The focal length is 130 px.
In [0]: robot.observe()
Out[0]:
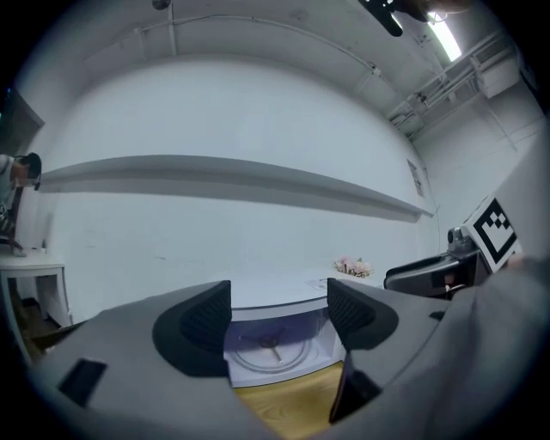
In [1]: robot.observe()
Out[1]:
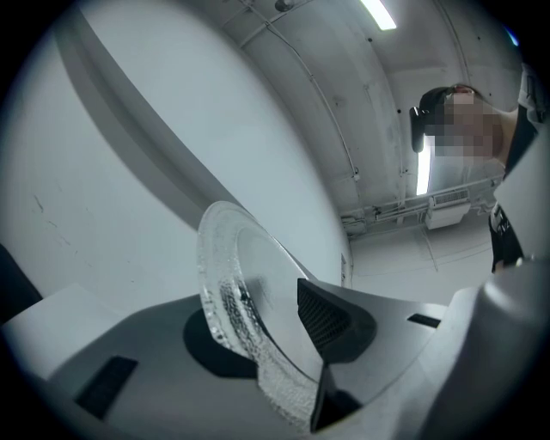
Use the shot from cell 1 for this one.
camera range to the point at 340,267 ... 181.8 centimetres
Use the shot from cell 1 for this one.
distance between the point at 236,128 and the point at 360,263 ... 327.9 centimetres
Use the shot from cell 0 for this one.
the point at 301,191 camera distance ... 85.1 centimetres
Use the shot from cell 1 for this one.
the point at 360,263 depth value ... 258.6 centimetres
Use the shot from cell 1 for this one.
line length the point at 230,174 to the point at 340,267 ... 198.4 centimetres
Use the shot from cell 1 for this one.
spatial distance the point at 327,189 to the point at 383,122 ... 136.4 centimetres
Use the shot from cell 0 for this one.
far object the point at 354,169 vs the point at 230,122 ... the point at 354,169
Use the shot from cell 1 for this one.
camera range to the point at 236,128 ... 61.4 centimetres
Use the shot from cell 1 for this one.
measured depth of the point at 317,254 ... 118.2 centimetres
